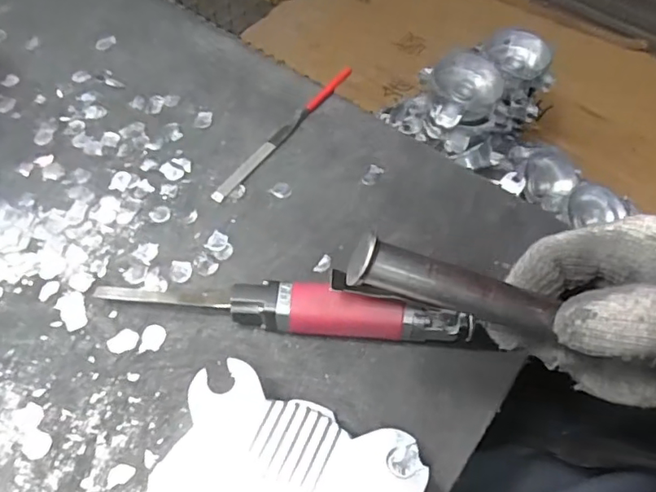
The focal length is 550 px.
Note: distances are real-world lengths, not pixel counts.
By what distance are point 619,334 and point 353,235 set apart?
21.2cm

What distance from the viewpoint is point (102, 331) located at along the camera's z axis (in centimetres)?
37.2

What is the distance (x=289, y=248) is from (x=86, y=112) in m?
0.23

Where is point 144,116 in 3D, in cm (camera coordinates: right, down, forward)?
(-15.8, -11.1, 47.6)

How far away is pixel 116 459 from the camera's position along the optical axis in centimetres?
32.9

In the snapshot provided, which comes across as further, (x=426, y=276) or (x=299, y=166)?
(x=299, y=166)

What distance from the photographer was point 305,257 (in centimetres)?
40.6

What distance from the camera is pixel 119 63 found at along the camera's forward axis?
0.51 meters

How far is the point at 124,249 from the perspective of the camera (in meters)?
0.41

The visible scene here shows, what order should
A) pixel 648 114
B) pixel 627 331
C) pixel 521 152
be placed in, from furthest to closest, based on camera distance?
1. pixel 648 114
2. pixel 521 152
3. pixel 627 331

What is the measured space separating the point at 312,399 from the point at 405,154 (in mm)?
215

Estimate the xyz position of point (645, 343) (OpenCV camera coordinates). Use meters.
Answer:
(0.132, 0.041, 0.231)

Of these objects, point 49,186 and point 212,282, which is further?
point 49,186

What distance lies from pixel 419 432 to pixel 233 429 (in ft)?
0.38

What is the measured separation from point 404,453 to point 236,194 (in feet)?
0.77

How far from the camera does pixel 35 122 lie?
47.0 cm

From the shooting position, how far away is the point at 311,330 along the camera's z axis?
358 mm

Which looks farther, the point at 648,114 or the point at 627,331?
the point at 648,114

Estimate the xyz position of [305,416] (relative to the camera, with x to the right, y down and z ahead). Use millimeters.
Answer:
(-12, 94, 306)

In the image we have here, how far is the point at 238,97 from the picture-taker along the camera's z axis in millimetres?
489

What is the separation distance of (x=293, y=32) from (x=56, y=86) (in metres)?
1.12

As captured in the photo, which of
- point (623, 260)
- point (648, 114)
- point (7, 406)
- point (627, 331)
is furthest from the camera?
point (648, 114)

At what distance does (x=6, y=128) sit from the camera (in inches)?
18.40
